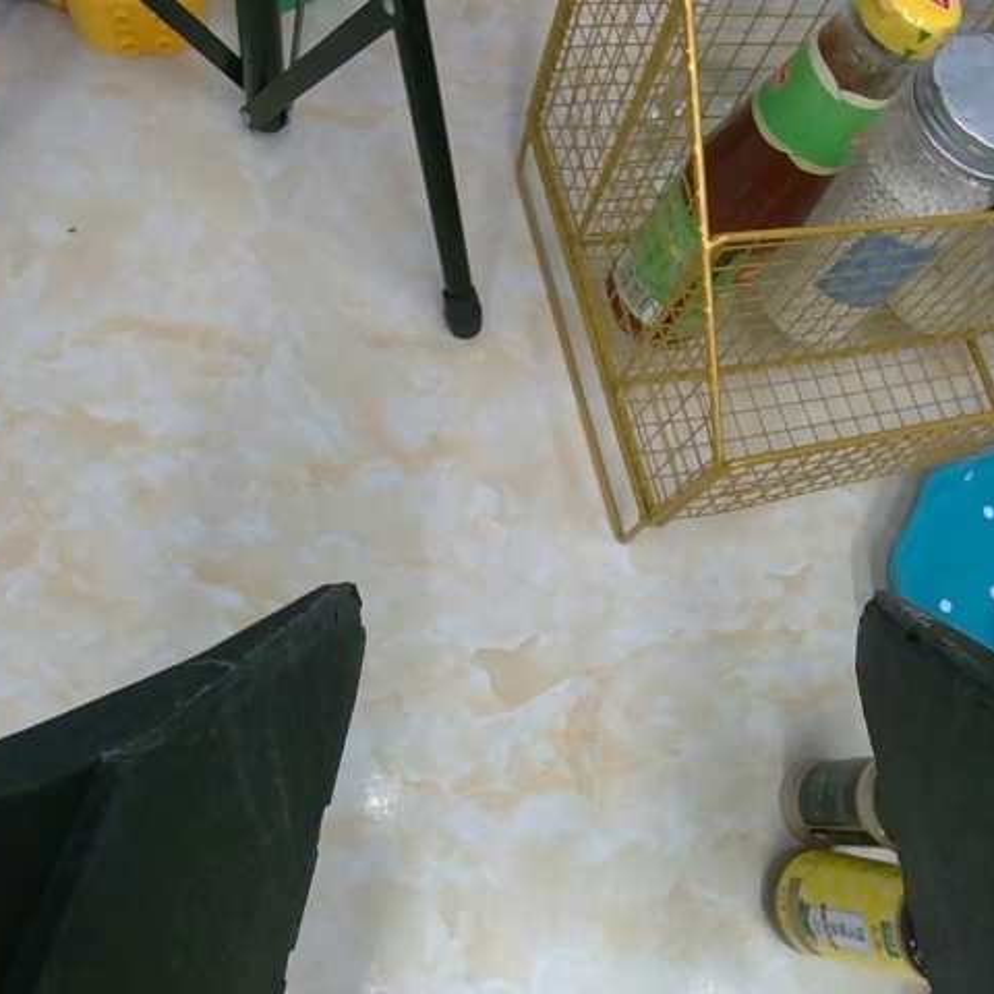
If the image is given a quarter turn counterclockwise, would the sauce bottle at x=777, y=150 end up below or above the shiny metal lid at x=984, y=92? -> below
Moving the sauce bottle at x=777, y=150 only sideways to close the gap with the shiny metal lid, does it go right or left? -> right
